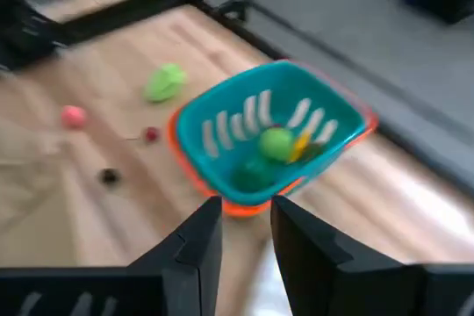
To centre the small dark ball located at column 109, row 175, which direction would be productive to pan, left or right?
left

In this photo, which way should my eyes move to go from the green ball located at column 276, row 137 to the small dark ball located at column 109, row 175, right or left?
left

